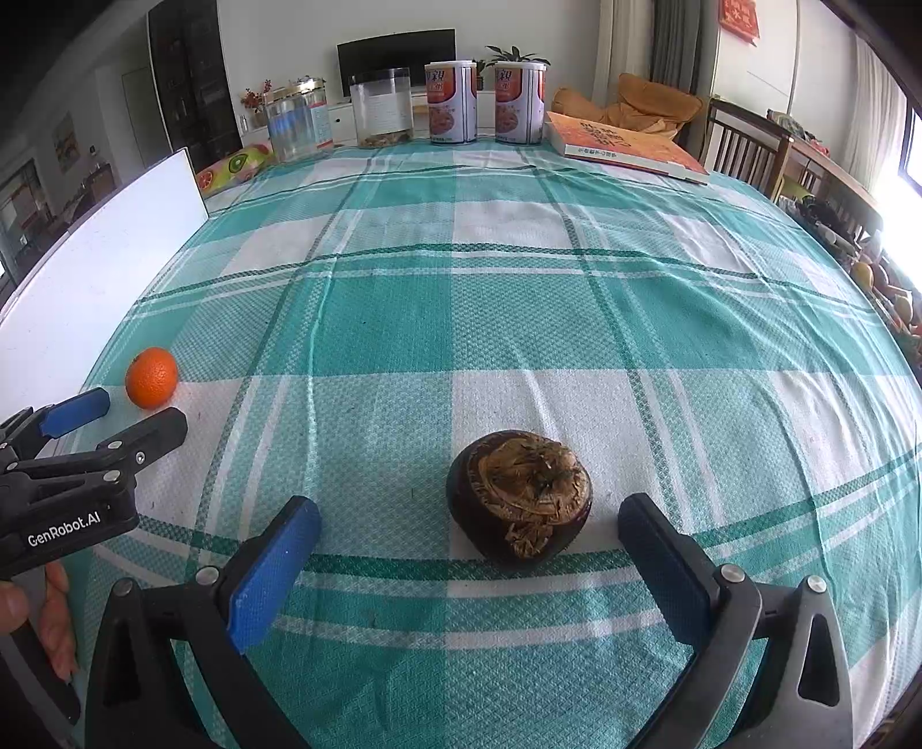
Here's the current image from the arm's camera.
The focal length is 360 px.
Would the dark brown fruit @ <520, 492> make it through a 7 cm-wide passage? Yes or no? Yes.
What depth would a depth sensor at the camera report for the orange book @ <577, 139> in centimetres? 33.0 cm.
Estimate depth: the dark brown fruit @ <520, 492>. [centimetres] 9.2 cm.
